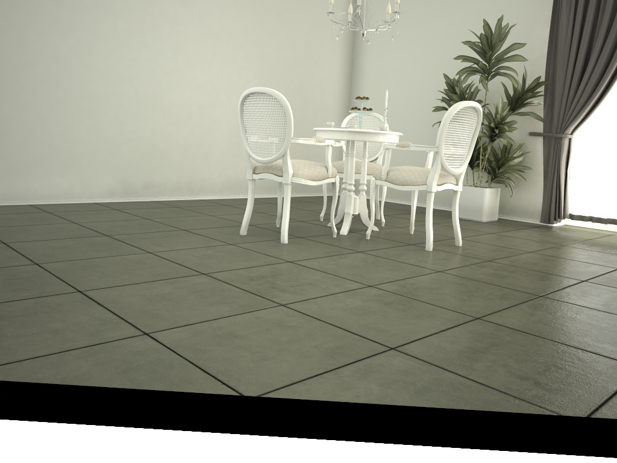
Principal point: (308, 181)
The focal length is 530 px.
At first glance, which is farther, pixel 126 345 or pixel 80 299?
pixel 80 299

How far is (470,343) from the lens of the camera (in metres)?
1.94

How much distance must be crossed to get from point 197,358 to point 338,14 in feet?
21.1

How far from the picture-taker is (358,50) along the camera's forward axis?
754 centimetres

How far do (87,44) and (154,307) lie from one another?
3784 mm

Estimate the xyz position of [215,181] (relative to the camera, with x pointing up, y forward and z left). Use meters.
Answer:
(-0.01, 6.23, 1.09)

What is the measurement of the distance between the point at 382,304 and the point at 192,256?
4.11ft

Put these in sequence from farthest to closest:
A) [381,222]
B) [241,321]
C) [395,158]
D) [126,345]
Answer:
1. [395,158]
2. [381,222]
3. [241,321]
4. [126,345]

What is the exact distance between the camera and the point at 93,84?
5.16 m

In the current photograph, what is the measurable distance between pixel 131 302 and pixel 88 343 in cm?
44

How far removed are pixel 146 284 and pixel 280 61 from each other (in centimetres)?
473

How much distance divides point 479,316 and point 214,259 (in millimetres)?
1494

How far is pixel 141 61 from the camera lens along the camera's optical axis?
548cm

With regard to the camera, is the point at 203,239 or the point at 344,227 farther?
the point at 344,227

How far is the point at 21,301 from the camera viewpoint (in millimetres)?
2101

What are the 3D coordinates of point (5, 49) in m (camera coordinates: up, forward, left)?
(1.15, 4.62, 2.63)

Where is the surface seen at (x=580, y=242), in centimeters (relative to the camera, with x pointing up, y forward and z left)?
(-52, 456, -233)

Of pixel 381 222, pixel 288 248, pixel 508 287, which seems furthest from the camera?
pixel 381 222

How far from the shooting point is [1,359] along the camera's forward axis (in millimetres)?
1565

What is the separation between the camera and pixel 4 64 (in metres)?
4.63

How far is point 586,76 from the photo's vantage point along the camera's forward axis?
5.06 metres

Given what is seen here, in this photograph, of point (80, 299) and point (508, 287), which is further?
point (508, 287)

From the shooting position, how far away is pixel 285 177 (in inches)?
145
